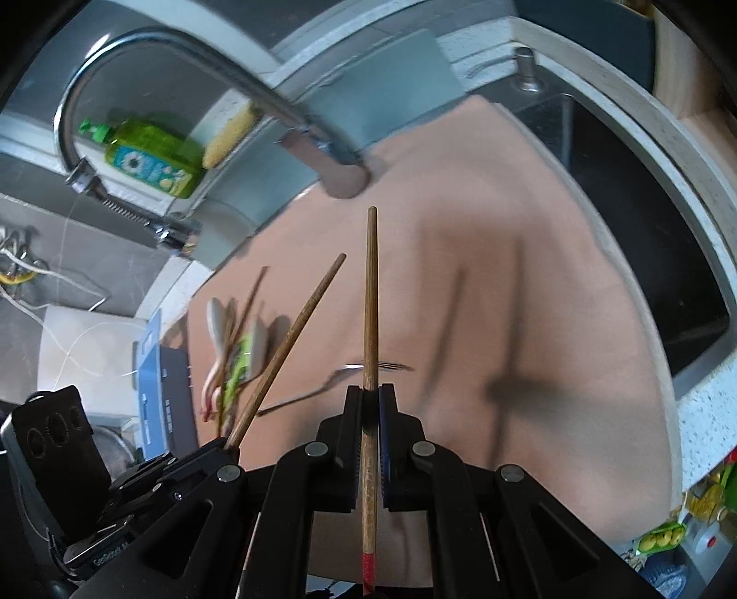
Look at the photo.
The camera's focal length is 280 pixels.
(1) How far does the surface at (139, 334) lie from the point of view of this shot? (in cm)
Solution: Approximately 61.2 cm
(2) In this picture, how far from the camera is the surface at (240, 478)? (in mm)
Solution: Approximately 64 mm
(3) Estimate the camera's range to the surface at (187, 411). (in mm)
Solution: Approximately 373 mm
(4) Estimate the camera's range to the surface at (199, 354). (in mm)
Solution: Approximately 386 mm
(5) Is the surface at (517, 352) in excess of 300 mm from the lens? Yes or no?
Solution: No
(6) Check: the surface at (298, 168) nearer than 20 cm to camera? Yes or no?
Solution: No
